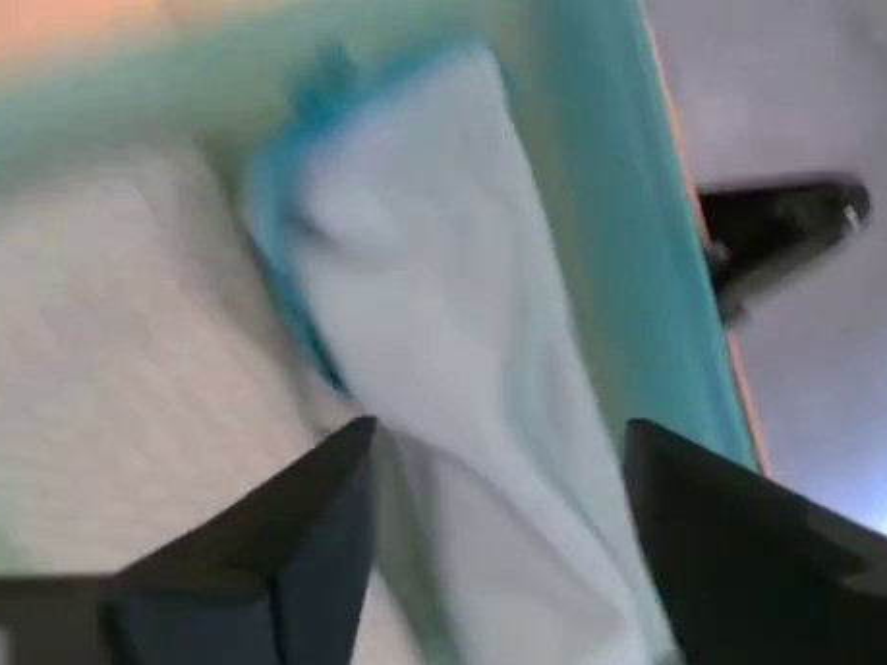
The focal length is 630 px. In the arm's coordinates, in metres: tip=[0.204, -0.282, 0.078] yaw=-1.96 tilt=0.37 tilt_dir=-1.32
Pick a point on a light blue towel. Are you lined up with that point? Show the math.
Light blue towel: pixel (439, 329)
Going straight down, the gripper lands at: (428, 404)
Offset right in the picture ≈ 0.004 m
Offset up in the picture ≈ 0.018 m
Picture right, in the arm's axes = (cos(yaw), sin(yaw)) = (cos(-1.96), sin(-1.96)) = (-0.379, -0.925)
Picture up, in the arm's axes = (-sin(yaw), cos(yaw)) = (0.925, -0.379)
Move = offset right · picture right + offset up · picture up = 0.004 · (-0.379, -0.925) + 0.018 · (0.925, -0.379) = (0.015, -0.011) m
Goal = tip + move = (0.204, -0.282) + (0.015, -0.011) = (0.219, -0.293) m
Length of the move = √(0.015² + (-0.011)²) = 0.019 m
Lined up (within 0.02 m)? 0.019 < 0.02, so yes
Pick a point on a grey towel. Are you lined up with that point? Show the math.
Grey towel: pixel (55, 408)
Going straight down, the gripper lands at: (428, 404)
Offset right in the picture ≈ -0.081 m
Offset up in the picture ≈ 0.000 m
Picture right, in the arm's axes = (cos(yaw), sin(yaw)) = (cos(-1.96), sin(-1.96)) = (-0.379, -0.925)
Picture up, in the arm's axes = (-sin(yaw), cos(yaw)) = (0.925, -0.379)
Move = offset right · picture right + offset up · picture up = -0.081 · (-0.379, -0.925) + 0.000 · (0.925, -0.379) = (0.031, 0.075) m
Goal = tip + move = (0.204, -0.282) + (0.031, 0.075) = (0.235, -0.207) m
Length of the move = √(0.031² + 0.075²) = 0.081 m
Lined up (within 0.02 m)? 0.081 ≥ 0.02, so no
